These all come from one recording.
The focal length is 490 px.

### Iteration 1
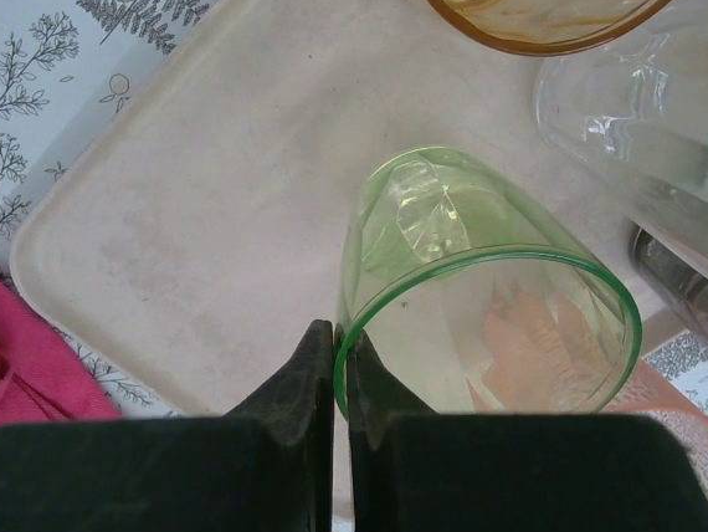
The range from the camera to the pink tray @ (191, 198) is 222 millimeters.

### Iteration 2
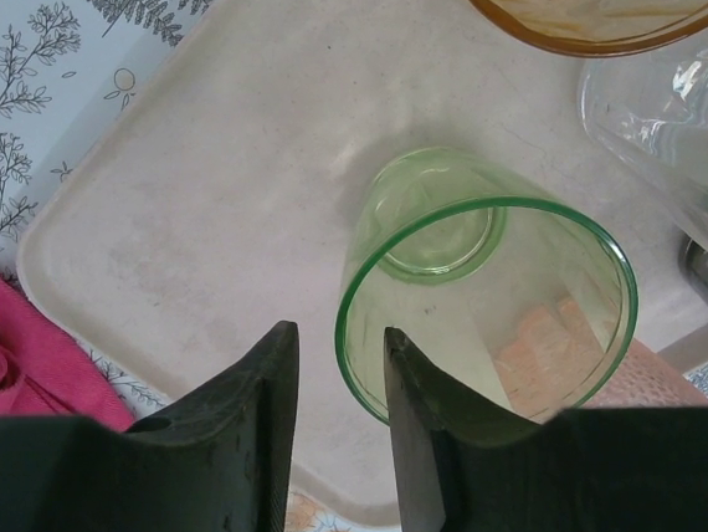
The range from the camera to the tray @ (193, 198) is 208 millimeters.
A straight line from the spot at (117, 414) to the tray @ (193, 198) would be 136 millimeters long.

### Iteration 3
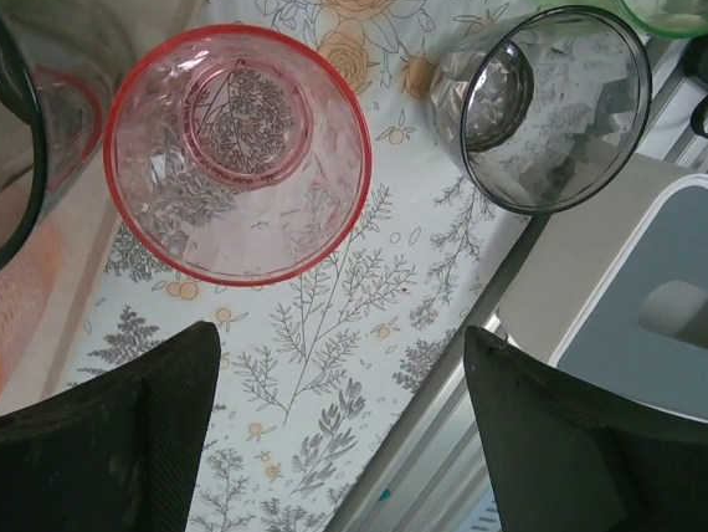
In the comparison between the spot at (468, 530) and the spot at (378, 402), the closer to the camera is the spot at (378, 402).
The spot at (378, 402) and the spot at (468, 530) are 171 millimeters apart.
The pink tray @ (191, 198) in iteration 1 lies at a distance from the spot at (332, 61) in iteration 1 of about 87 millimeters.

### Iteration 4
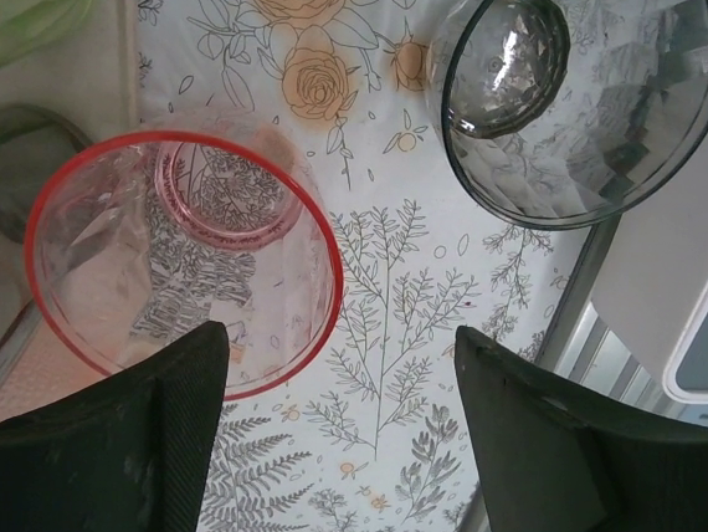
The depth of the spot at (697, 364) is 193 millimeters.
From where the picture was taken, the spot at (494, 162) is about 181 millimeters away.

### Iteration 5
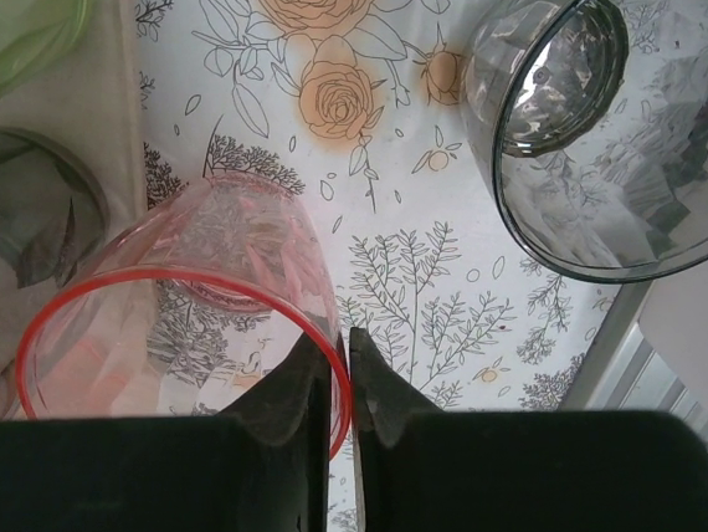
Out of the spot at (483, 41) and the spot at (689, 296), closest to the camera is the spot at (483, 41).
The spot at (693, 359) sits 191 millimeters from the camera.
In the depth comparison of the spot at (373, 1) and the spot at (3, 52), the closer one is the spot at (3, 52).
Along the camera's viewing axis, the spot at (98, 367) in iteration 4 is 138 millimeters out.

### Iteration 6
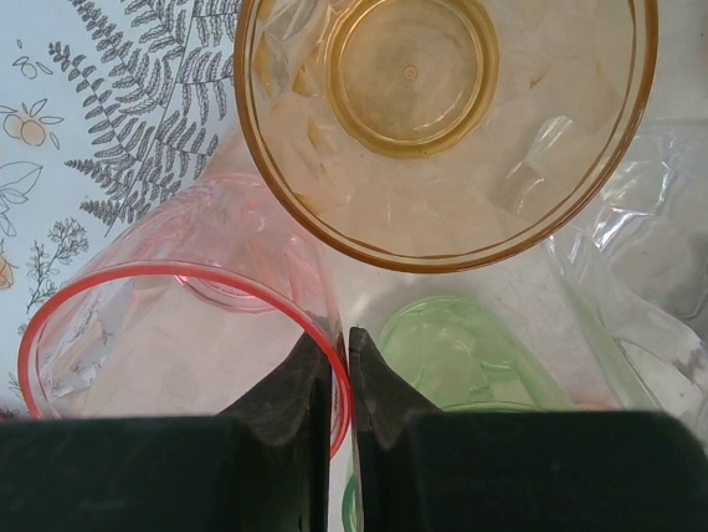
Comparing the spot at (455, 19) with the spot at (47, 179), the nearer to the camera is the spot at (455, 19).
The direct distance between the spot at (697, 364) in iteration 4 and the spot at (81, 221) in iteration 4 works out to 227 millimeters.
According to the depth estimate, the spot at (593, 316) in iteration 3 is 241 millimeters from the camera.
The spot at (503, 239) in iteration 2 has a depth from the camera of 222 millimeters.
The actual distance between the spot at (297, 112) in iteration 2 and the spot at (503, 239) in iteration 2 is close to 106 millimeters.
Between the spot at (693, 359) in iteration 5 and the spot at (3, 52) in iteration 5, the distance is 239 millimeters.
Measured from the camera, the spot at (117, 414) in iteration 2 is 259 millimeters away.
